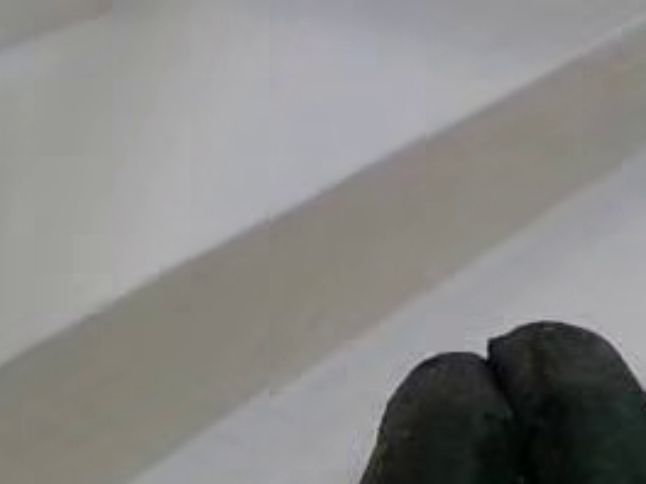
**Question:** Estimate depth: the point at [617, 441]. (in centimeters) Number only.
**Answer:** 6.9

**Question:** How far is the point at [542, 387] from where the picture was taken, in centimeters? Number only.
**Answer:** 7.8

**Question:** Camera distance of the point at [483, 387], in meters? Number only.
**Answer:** 0.081

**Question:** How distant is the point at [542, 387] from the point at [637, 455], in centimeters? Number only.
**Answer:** 1.2

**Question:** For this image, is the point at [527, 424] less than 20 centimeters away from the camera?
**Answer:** yes

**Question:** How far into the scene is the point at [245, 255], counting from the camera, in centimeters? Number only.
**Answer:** 12.7

